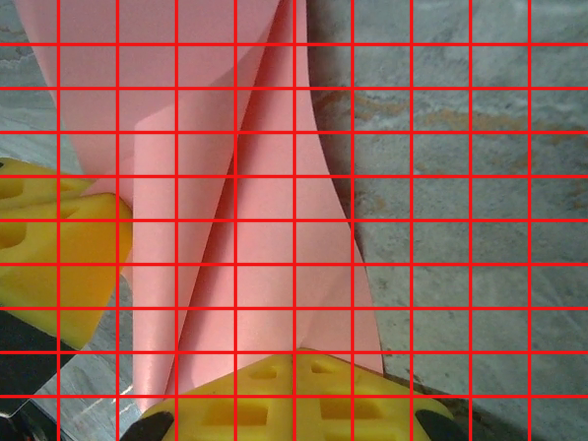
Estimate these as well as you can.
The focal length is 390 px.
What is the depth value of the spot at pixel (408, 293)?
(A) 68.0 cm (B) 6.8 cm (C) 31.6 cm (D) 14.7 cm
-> B
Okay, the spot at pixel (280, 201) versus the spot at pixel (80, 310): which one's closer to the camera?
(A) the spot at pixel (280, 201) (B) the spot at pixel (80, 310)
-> A
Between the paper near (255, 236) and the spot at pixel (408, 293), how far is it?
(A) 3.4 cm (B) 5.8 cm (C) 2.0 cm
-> A
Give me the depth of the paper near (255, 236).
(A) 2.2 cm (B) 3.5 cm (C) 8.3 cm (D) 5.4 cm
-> C
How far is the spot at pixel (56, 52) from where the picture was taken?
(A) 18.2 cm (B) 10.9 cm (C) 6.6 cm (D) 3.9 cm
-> B
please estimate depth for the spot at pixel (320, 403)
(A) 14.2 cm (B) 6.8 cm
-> B
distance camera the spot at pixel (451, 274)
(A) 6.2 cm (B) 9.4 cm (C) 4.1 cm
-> A
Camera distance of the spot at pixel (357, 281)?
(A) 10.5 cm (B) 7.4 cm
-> B
